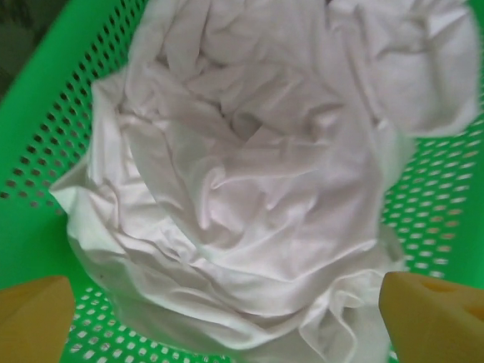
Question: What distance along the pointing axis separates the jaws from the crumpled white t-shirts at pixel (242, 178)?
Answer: The fingertips would draw level with the crumpled white t-shirts at pixel (242, 178) after a forward move of 9.2 cm.

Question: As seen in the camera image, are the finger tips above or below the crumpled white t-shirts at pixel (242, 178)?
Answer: The finger tips appear below the crumpled white t-shirts at pixel (242, 178) in the camera image.

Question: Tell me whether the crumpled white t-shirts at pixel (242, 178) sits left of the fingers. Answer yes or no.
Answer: No

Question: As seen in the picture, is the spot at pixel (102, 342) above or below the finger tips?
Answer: The spot at pixel (102, 342) appears below the finger tips in the picture.

